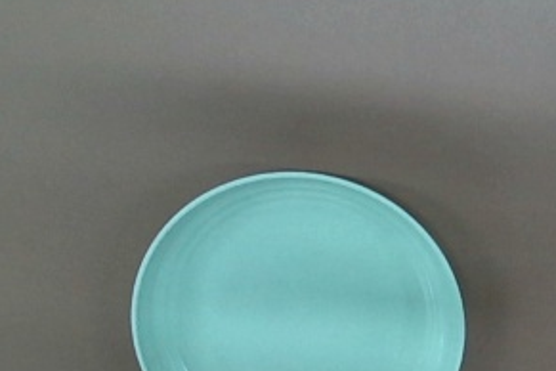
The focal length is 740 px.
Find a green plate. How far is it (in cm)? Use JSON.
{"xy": [299, 306], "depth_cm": 45.5}
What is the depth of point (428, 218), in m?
0.439
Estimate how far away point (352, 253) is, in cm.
44.2
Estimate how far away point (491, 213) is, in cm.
43.7
